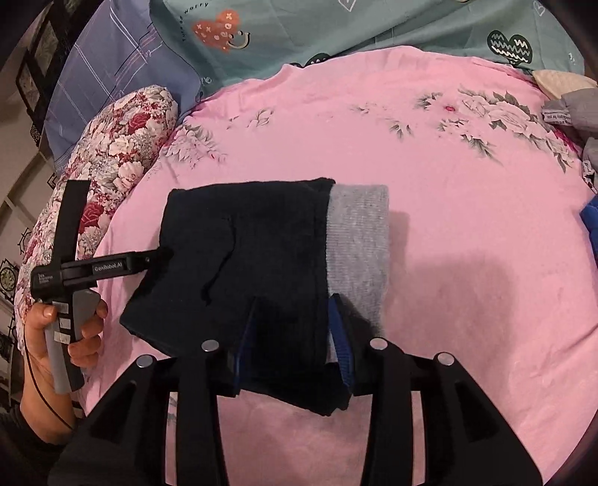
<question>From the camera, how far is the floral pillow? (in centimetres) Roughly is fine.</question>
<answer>Somewhere near 42 cm.</answer>
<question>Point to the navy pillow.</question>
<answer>I can't tell, because I don't see any navy pillow.</answer>
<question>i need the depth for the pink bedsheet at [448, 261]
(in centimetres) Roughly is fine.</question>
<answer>15 cm or so.</answer>
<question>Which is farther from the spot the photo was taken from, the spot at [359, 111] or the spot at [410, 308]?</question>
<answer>The spot at [359, 111] lies farther out.</answer>
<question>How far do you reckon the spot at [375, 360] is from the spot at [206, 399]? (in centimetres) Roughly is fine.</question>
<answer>About 6 cm, straight-line.</answer>
